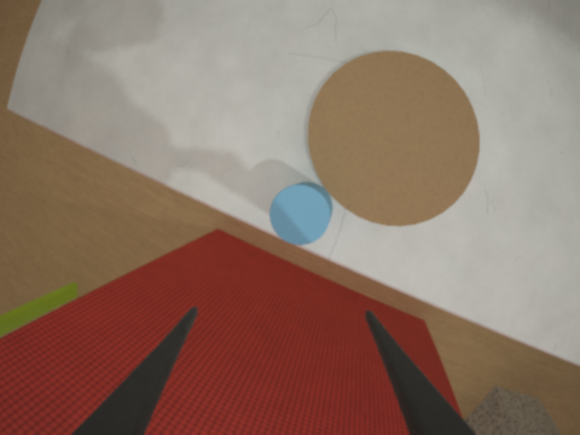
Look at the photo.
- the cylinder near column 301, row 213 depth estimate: 16 centimetres
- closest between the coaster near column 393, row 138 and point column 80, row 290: the coaster near column 393, row 138
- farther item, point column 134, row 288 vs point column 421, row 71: point column 134, row 288
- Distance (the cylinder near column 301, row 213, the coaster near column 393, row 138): 7 centimetres
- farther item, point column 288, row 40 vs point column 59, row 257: point column 59, row 257
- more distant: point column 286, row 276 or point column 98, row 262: point column 98, row 262
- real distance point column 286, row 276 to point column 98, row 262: 100 centimetres
